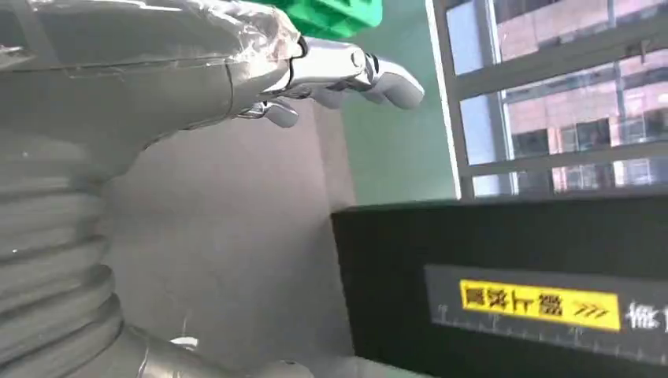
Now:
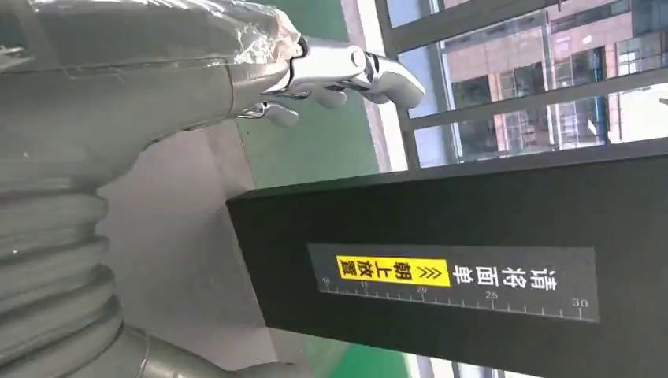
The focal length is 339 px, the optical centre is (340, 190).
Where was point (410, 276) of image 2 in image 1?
[559, 312]
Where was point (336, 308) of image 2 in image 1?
[451, 342]
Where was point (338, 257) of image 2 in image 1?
[462, 282]
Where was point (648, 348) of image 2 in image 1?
out of view
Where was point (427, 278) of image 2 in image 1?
[585, 316]
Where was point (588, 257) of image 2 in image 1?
out of view
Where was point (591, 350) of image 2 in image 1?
out of view
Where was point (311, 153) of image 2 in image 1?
[400, 179]
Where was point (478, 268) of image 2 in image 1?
[665, 310]
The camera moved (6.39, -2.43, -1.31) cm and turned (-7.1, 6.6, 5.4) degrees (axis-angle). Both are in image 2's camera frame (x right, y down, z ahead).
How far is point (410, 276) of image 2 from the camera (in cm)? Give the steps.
Same point in image 1: (559, 312)
Lens distortion: small
With the camera's turn undone = (559, 312) rotated by (7.1, -6.6, -5.4) degrees = (509, 243)
Disparity in x = 509 - 410 = 99 px
Pixels from centre = 509 - 340 = 169 px
Depth = (focal length · move right - pixels from centre · move ahead) / disparity = (339 · 6.39 - 169 · (-1.31)) / 99 = (2166.21 - (-221.39)) / 99 = 2387.6 / 99 = 24.1 cm
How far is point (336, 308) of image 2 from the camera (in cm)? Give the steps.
Same point in image 1: (451, 342)
Lens distortion: small
With the camera's turn undone = (451, 342) rotated by (7.1, -6.6, -5.4) degrees = (416, 282)
Disparity in x = 416 - 336 = 80 px
Pixels from centre = 416 - 340 = 76 px
Depth = (focal length · move right - pixels from centre · move ahead) / disparity = (339 · 6.39 - 76 · (-1.31)) / 80 = (2166.21 - (-99.56)) / 80 = 2265.77 / 80 = 28.3 cm
